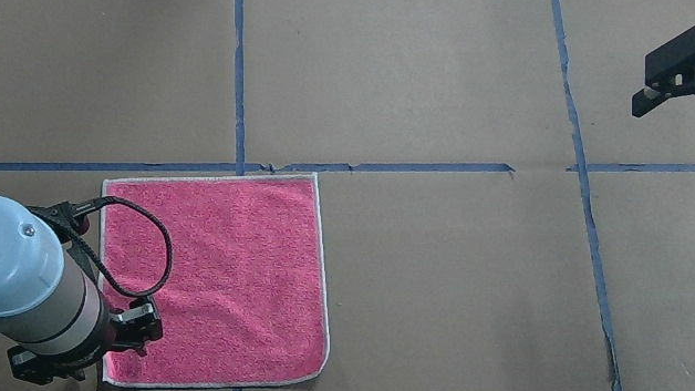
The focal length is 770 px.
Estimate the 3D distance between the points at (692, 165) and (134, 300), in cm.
66.4
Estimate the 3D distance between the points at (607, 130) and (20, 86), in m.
0.703
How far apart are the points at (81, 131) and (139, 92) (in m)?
0.085
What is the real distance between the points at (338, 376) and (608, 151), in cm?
41.8
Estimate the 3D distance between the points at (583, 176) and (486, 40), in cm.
21.3
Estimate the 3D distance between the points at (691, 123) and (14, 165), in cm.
80.2
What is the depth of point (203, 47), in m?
0.957
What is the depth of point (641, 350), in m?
0.824
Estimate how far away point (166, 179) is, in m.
0.888
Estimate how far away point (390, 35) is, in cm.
96.8
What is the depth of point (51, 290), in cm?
51.9
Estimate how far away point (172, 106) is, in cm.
92.7
